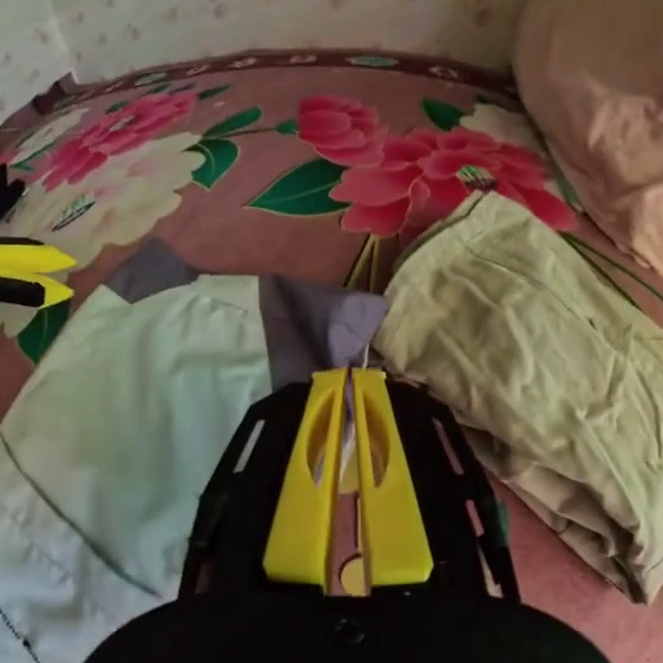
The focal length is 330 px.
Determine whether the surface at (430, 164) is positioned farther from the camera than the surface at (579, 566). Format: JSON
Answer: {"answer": true}
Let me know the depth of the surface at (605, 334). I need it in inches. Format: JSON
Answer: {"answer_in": 11}
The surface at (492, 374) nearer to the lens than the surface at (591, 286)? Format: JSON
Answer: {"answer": true}
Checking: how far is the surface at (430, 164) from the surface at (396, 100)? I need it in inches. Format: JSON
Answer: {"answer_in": 14}
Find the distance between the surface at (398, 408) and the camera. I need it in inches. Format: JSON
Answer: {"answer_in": 4}
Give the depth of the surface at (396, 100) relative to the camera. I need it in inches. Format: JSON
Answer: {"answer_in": 30}
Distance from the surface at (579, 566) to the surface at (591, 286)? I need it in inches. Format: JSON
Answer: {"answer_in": 12}
